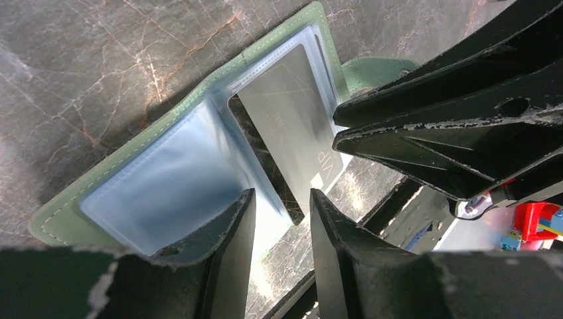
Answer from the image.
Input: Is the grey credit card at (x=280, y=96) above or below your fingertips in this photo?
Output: above
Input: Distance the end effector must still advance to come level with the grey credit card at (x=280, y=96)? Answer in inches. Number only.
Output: 1.5
